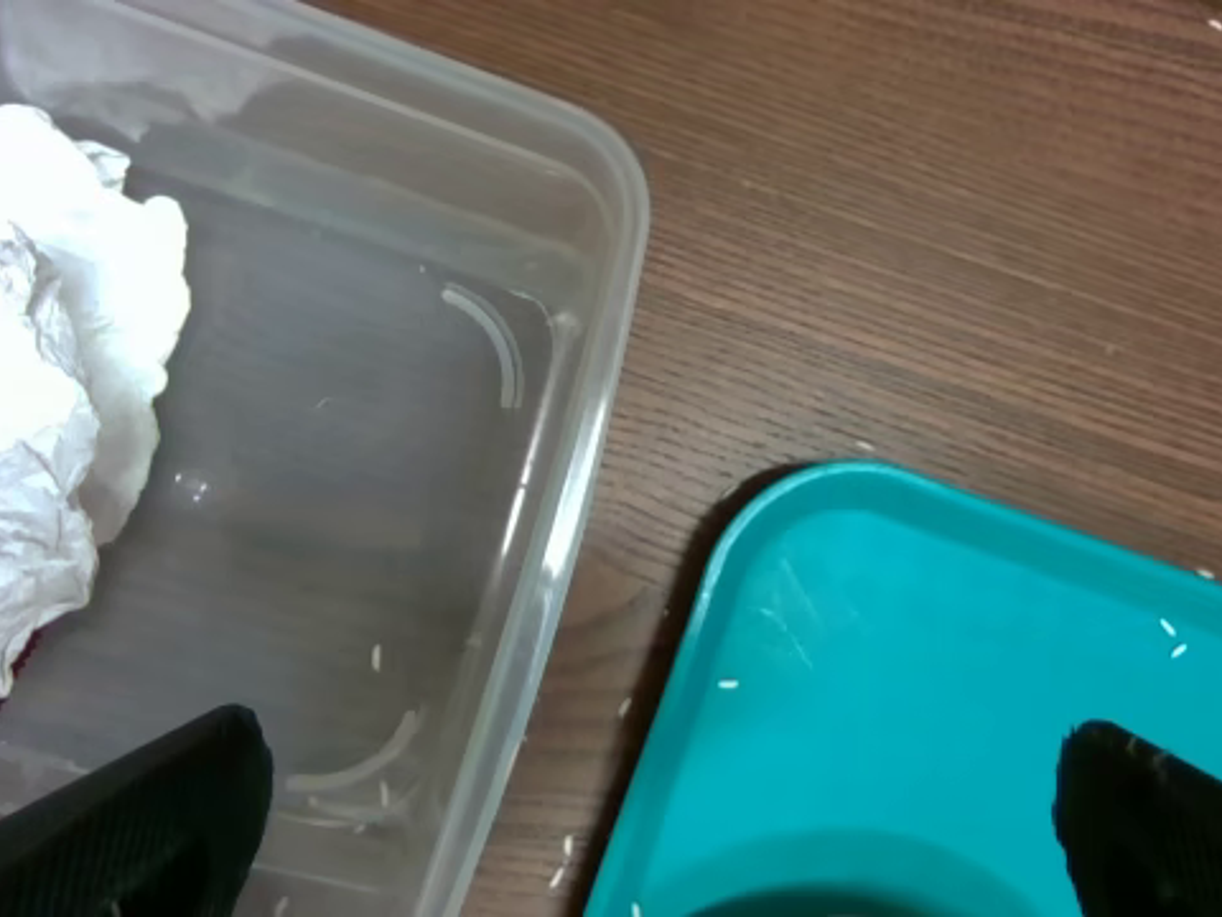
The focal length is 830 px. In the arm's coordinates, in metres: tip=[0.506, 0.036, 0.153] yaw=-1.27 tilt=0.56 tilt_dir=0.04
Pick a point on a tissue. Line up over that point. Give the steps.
Tissue: pixel (16, 268)
Where the gripper would land: (578, 616)
Error right in the image: about -0.128 m
Error up in the image: about 0.081 m
Image right, in the arm's axes = (cos(yaw), sin(yaw)) = (cos(-1.27), sin(-1.27)) = (0.296, -0.955)
Image up, in the arm's axes = (-sin(yaw), cos(yaw)) = (0.955, 0.296)
Move = error right * image right + error up * image up = -0.128 * (0.296, -0.955) + 0.081 * (0.955, 0.296) = (0.039, 0.146) m
New position = tip + move = (0.506, 0.036) + (0.039, 0.146) = (0.545, 0.182) m
Length of the move = sqrt(0.039^2 + 0.146^2) = 0.151 m
Already lined up (within 0.02 m)? 0.151 >= 0.02, so no
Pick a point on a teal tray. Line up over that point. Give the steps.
Teal tray: pixel (922, 627)
Where the gripper would land: (578, 616)
Error right in the image: about 0.109 m
Error up in the image: about -0.004 m
Image right, in the arm's axes = (cos(yaw), sin(yaw)) = (cos(-1.27), sin(-1.27)) = (0.296, -0.955)
Image up, in the arm's axes = (-sin(yaw), cos(yaw)) = (0.955, 0.296)
Move = error right * image right + error up * image up = 0.109 * (0.296, -0.955) + (-0.004) * (0.955, 0.296) = (0.028, -0.105) m
New position = tip + move = (0.506, 0.036) + (0.028, -0.105) = (0.534, -0.069) m
Length of the move = sqrt(0.028^2 + (-0.105)^2) = 0.109 m
Already lined up (within 0.02 m)? 0.109 >= 0.02, so no
